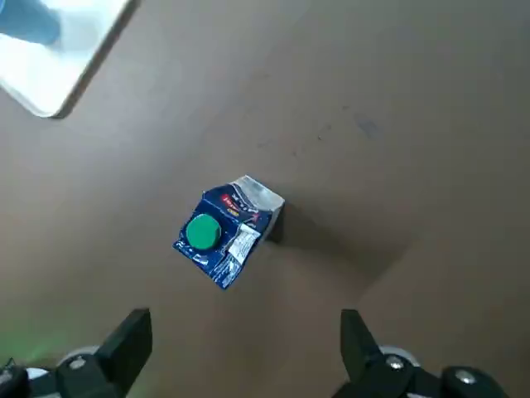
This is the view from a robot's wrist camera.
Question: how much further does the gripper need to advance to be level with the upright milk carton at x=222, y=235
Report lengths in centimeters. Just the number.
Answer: 15.8

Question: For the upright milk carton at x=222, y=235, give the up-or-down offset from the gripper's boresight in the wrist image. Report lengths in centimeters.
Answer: 0.3 up

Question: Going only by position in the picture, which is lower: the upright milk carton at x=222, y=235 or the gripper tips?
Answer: the gripper tips

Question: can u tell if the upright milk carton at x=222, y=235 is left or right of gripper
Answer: left

